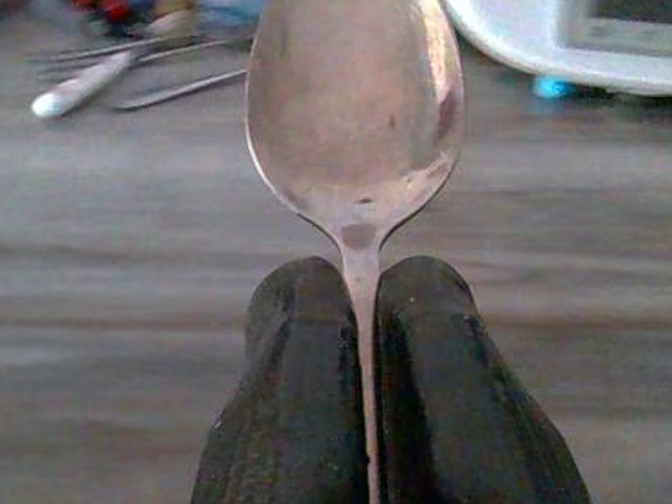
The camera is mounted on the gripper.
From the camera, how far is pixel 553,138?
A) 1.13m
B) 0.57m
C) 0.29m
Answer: C
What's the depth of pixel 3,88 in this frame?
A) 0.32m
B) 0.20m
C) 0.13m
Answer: A
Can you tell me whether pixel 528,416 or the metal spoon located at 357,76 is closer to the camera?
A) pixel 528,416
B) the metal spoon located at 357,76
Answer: A
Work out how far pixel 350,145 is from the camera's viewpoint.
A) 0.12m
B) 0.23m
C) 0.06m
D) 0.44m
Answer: A
